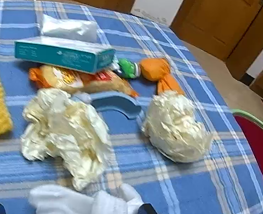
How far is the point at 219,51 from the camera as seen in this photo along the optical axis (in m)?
2.26

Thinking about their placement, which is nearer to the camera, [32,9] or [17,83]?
[17,83]

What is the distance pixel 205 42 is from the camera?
2.18 metres

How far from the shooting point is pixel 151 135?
191 millimetres

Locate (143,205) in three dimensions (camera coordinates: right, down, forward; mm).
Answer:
(9, 51, 107)

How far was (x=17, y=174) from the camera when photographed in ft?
0.43

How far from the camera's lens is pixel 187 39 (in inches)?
84.18

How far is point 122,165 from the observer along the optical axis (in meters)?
0.17

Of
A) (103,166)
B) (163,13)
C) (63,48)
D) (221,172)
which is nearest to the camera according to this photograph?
(103,166)

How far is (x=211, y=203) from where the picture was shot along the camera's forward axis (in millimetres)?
188

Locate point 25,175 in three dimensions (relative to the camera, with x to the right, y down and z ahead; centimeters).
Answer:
(-7.5, 4.8, 13.4)

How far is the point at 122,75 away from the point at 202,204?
15.7cm

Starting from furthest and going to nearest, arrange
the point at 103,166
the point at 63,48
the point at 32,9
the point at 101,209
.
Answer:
the point at 32,9 > the point at 63,48 > the point at 103,166 > the point at 101,209

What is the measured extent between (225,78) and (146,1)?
1012 millimetres

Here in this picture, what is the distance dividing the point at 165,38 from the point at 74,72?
0.879 ft

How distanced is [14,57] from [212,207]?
261 mm

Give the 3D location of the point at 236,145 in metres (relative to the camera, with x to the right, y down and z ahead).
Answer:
(0.148, 0.044, 0.271)

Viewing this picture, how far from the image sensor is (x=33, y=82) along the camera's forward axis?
0.20 metres

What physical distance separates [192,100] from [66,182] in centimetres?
20.5

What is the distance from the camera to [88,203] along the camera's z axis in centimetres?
10.7

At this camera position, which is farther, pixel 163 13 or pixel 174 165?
pixel 163 13

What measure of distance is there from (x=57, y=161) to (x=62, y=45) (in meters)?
0.10

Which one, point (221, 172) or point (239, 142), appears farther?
point (239, 142)
